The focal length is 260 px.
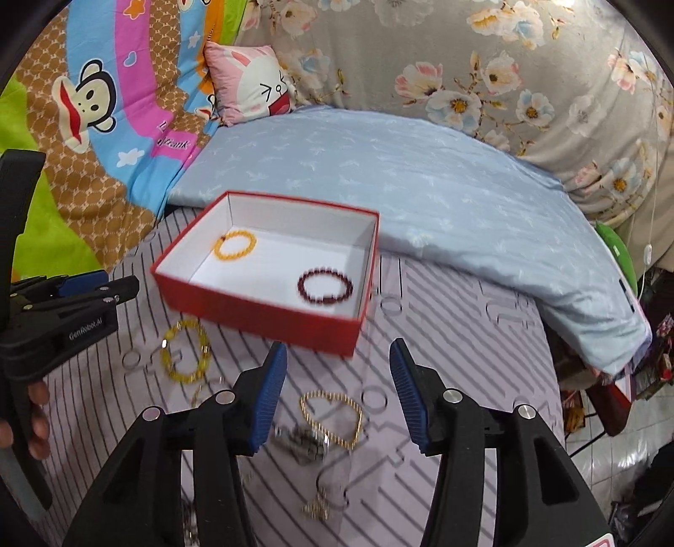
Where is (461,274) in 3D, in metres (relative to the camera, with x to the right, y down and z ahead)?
(0.183, -0.012, 0.360)

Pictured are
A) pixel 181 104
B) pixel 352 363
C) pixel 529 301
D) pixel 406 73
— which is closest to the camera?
pixel 352 363

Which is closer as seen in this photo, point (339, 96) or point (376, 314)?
point (376, 314)

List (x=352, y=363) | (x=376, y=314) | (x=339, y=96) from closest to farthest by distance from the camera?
(x=352, y=363) → (x=376, y=314) → (x=339, y=96)

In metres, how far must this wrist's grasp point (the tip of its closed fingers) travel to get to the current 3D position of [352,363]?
0.13

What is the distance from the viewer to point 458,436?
0.06 m

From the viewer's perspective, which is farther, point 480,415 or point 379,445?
point 379,445

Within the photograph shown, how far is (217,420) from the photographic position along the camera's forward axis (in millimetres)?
64

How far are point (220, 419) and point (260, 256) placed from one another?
11.93 inches

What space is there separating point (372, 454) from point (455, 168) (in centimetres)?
70.0

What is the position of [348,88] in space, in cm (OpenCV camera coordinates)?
(4.0, -78.3, 83.9)

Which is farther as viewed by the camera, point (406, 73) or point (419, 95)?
point (419, 95)

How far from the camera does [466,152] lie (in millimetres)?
756

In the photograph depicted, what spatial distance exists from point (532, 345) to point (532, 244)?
23.6 cm

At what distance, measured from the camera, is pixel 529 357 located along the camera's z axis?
268 millimetres

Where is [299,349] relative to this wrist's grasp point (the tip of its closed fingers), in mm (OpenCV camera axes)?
(-41, 30, 128)

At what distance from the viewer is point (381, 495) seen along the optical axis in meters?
0.16

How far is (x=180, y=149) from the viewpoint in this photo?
45.4cm

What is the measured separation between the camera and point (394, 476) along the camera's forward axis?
17.5cm

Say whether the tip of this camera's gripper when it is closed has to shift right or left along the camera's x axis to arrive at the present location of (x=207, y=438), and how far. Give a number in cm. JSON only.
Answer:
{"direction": "left", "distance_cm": 3.8}

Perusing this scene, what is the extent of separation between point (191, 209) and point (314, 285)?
0.29 m

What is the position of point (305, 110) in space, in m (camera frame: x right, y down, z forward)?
(-0.131, -0.678, 0.862)

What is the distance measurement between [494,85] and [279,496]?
3.957 feet

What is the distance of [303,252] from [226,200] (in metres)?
0.14

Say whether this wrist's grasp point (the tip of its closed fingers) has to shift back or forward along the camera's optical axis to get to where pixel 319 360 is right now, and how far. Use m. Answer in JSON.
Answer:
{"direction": "forward", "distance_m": 0.122}

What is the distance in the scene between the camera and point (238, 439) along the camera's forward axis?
0.06 metres

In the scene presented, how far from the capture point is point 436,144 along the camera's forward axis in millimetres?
754
